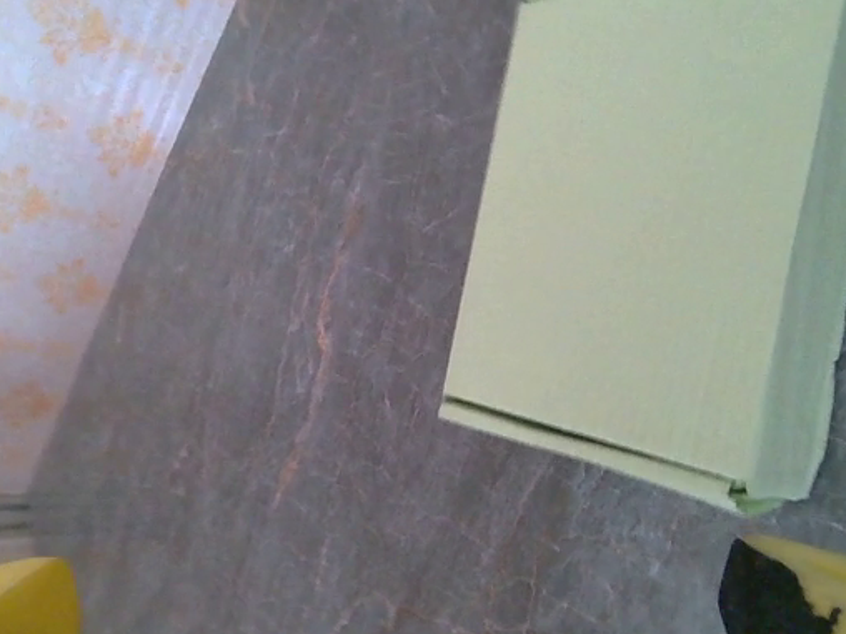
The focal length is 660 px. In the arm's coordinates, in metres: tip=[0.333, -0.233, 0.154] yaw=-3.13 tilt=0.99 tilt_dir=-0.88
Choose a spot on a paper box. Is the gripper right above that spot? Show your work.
Paper box: pixel (650, 330)
Spot straight below the gripper: (740, 530)
Offset right in the image: about 0.000 m
Offset up in the image: about 0.053 m
Image right, in the arm's axes = (cos(yaw), sin(yaw)) = (cos(-3.13), sin(-3.13)) = (-1.000, -0.012)
Image up, in the arm's axes = (-sin(yaw), cos(yaw)) = (0.012, -1.000)
Move = offset right * image right + offset up * image up = 0.000 * (-1.000, -0.012) + 0.053 * (0.012, -1.000) = (0.001, -0.053) m
Goal = tip + move = (0.333, -0.233) + (0.001, -0.053) = (0.334, -0.286) m
Distance to move = sqrt(0.001^2 + (-0.053)^2) = 0.053 m
Lined up (within 0.02 m)? 0.053 >= 0.02, so no
